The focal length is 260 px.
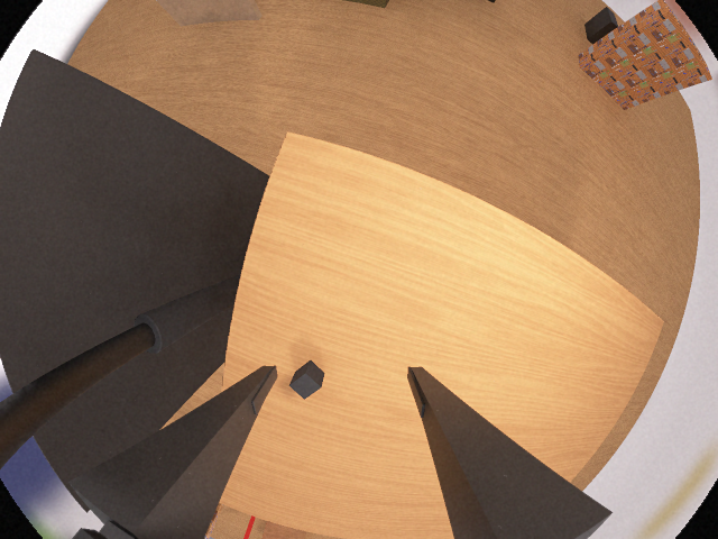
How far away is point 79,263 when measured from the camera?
11.53 inches

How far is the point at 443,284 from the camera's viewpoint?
40.4 cm

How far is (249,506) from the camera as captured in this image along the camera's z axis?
19.89 inches

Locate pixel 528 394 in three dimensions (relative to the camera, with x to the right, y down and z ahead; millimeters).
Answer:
(378, 278, 441)

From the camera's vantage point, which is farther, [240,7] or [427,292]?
[240,7]

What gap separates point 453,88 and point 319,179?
133.6cm

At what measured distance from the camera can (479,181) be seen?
48.81 inches

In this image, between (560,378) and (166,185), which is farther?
(166,185)

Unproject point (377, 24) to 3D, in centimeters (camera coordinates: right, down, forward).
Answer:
(11.5, -152.5, 109.0)

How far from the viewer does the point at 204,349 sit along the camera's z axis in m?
1.020

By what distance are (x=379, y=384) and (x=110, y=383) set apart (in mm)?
712

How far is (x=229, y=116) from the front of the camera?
1.180 meters

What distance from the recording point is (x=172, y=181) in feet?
1.729

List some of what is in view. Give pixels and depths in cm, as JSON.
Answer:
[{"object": "block", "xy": [307, 380], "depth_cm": 37.9}]

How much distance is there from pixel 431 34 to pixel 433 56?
20.9 cm

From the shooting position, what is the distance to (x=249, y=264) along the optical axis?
1.310 ft

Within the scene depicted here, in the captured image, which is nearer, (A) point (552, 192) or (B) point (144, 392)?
(B) point (144, 392)

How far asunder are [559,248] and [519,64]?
1.677 m
